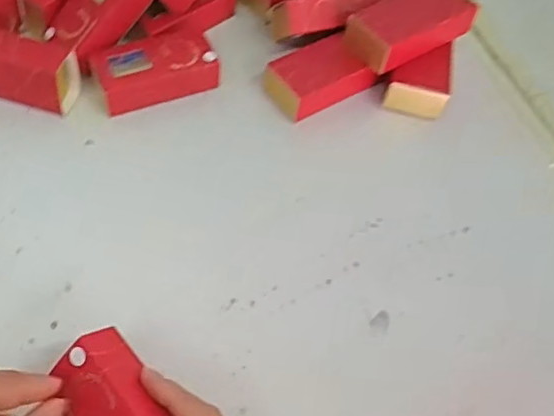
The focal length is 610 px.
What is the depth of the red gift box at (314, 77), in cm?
53.9
